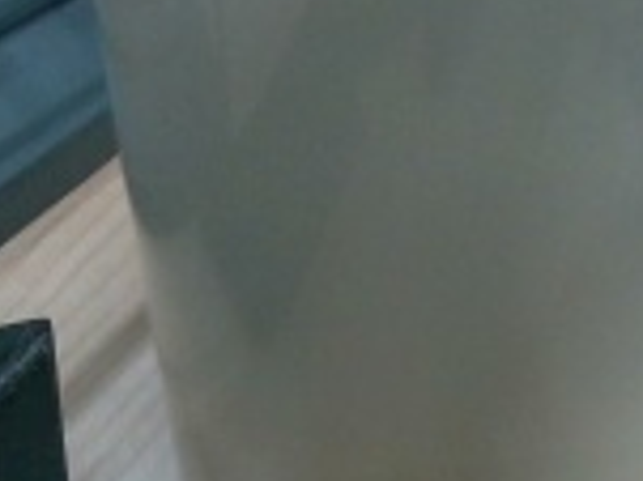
Operator: Checking: how far is the tumbler located at x=479, y=236 from my camera right now?
[A] 0.016 meters
[B] 0.035 meters
[C] 0.073 meters
Robot: C
Operator: Which one is closer up, the point at x=189, y=317 or the point at x=31, y=278?
[A] the point at x=31, y=278
[B] the point at x=189, y=317
Robot: B
Operator: does the camera sit more than 0.1 meters from the point at x=525, y=253
[A] Yes
[B] No
Robot: B
Operator: Given the point at x=138, y=419 and the point at x=585, y=478, return the one farther from the camera.
[A] the point at x=138, y=419
[B] the point at x=585, y=478
Robot: A
Operator: I'd like the distance from the camera to the point at x=572, y=312.
[A] 0.116 meters
[B] 0.078 meters
[C] 0.052 meters
[D] 0.175 meters
Robot: B
Operator: For this image, is the point at x=436, y=419 less than 0.15 meters away from the camera?
[A] No
[B] Yes
Robot: B
